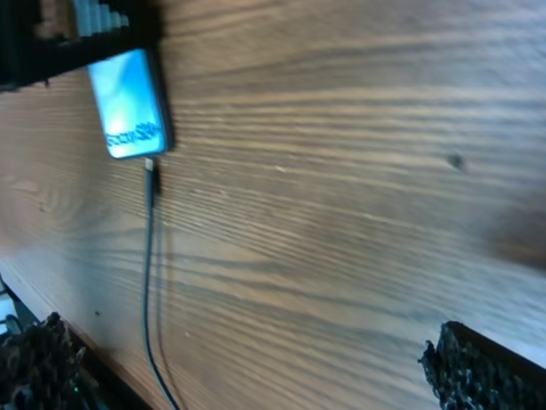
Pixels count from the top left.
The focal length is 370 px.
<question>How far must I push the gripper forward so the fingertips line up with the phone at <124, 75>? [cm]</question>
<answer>About 15.0 centimetres along the axis.</answer>
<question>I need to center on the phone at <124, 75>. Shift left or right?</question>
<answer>Left, judging by the image.</answer>
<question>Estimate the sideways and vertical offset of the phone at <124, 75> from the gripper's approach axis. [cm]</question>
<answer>The gripper should go 7.9 centimetres left and 5.0 centimetres up.</answer>
